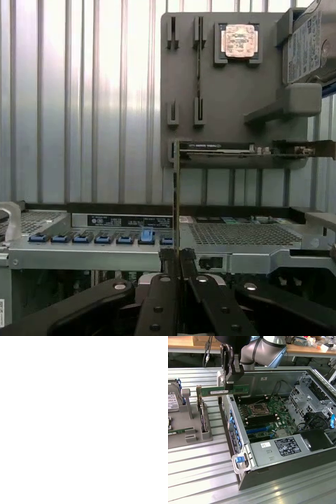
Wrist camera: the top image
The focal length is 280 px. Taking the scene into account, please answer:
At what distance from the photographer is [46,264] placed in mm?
228

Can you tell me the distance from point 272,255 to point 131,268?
12.0 cm

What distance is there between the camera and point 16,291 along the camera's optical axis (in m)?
0.241

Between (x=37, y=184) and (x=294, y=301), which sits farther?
(x=37, y=184)

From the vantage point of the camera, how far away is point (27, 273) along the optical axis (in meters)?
0.262

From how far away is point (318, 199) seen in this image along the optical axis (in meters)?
0.403

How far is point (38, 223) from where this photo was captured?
317 mm

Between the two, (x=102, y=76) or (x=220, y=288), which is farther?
(x=102, y=76)

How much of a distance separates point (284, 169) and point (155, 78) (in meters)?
0.226

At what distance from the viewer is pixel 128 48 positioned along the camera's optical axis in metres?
0.388

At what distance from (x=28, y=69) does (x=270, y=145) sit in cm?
35.9

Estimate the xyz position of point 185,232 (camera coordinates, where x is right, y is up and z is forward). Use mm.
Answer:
(19, -69, 295)

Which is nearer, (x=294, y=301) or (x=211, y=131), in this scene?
(x=294, y=301)

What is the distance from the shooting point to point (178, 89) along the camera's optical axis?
0.383 meters

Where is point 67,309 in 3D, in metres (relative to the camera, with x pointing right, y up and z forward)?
(-0.031, -0.043, 0.083)

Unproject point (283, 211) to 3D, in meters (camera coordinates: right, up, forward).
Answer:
(0.159, -0.061, 0.385)

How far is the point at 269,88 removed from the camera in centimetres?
38.8

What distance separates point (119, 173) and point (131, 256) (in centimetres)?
18.0

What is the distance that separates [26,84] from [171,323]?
0.404 meters

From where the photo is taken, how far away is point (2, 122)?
386 mm

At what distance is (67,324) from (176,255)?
78 mm
